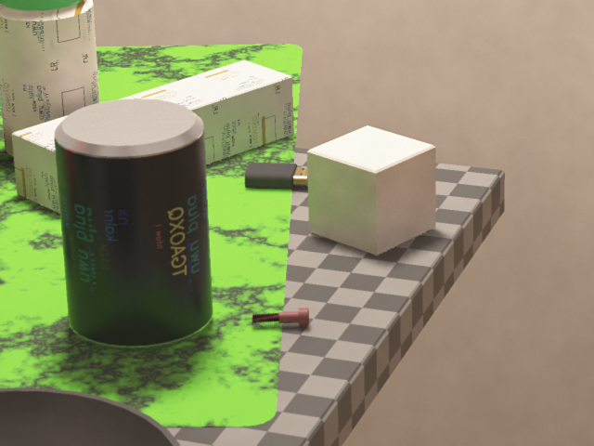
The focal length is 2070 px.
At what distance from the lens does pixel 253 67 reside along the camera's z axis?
1.30 meters

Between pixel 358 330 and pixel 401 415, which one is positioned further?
pixel 401 415

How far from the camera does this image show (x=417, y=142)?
1.15 m

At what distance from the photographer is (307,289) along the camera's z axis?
1.09 m

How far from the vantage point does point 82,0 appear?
4.071 ft

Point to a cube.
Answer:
(371, 190)

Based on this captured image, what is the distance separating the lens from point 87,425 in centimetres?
91.4

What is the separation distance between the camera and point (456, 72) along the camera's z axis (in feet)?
5.32

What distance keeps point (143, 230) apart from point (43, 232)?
0.601ft

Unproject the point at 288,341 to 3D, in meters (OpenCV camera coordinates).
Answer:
(-0.004, 0.059, 1.039)

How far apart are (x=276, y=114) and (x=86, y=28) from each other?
0.434 feet

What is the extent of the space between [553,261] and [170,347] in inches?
26.67

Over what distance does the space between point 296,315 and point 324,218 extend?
11.2 centimetres

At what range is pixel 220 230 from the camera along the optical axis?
1.17 m

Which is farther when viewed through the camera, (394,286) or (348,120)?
(348,120)

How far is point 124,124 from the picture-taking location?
1015 mm

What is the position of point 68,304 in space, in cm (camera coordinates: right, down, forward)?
(-11.6, 4.1, 104.7)

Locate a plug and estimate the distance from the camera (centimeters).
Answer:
[275,176], 121.7 centimeters
